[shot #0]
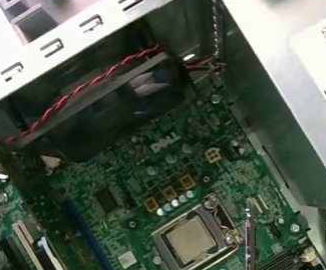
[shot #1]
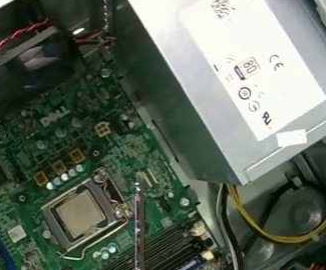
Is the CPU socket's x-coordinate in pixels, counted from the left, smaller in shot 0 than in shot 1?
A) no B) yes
A
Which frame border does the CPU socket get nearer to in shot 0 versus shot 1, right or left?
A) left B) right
B
